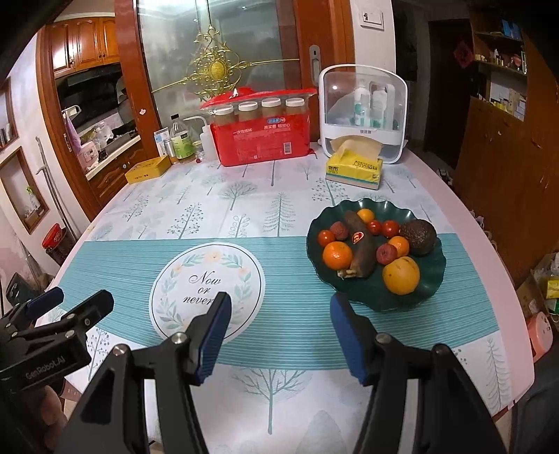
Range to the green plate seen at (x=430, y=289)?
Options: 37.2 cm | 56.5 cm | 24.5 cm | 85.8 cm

24.5 cm

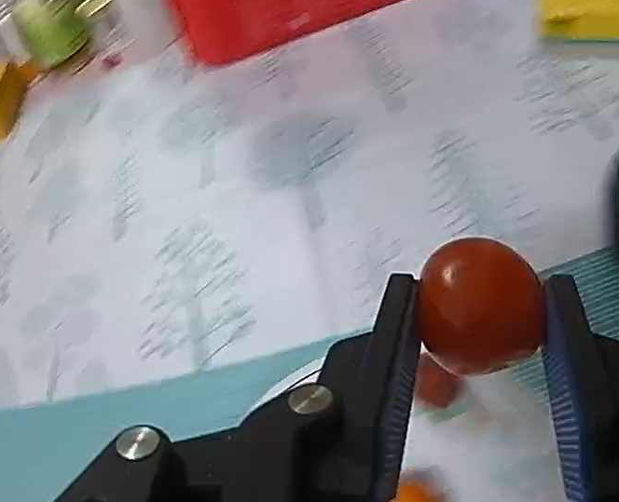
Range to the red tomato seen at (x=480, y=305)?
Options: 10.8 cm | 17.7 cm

10.8 cm

